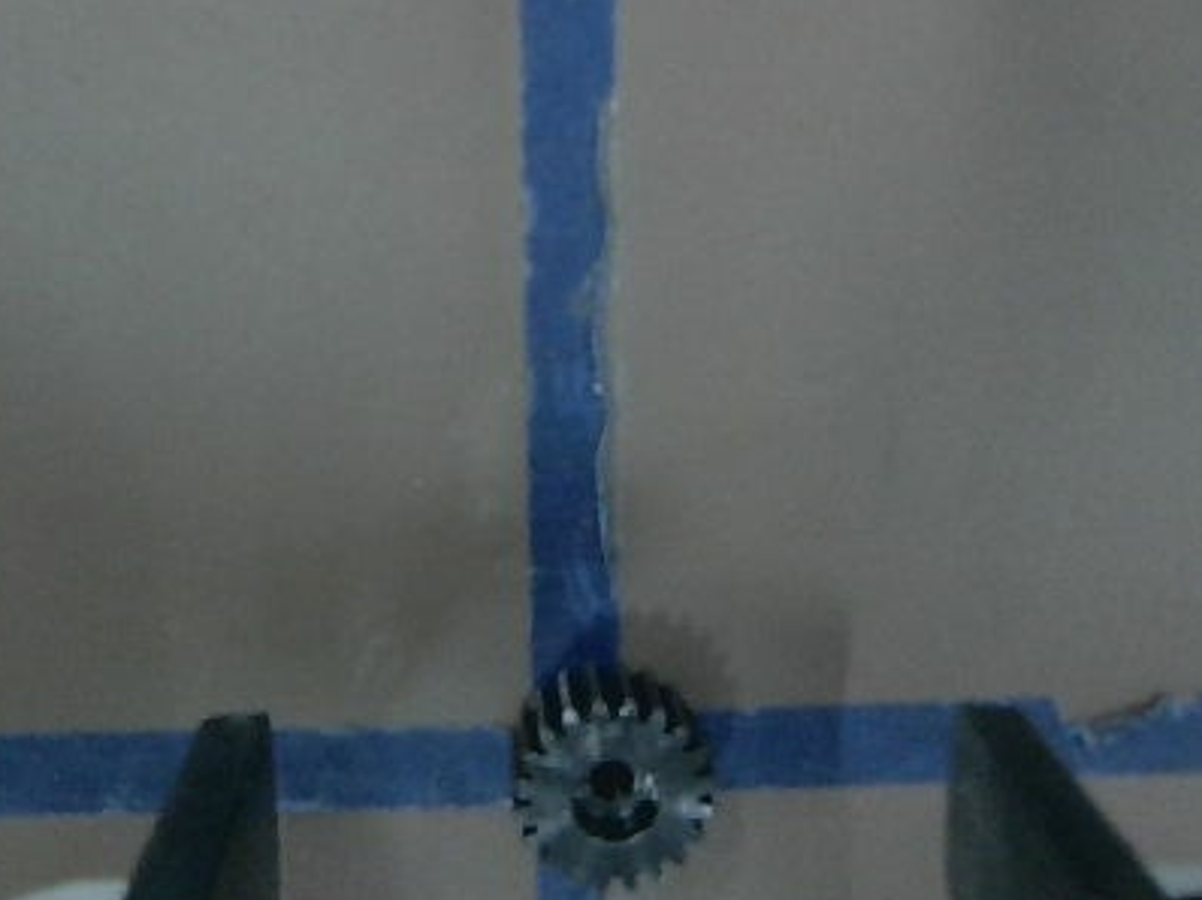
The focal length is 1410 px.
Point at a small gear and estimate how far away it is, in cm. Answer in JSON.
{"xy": [614, 756], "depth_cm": 16.0}
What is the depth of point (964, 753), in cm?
13.6
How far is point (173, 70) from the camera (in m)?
0.150
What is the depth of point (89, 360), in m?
0.157
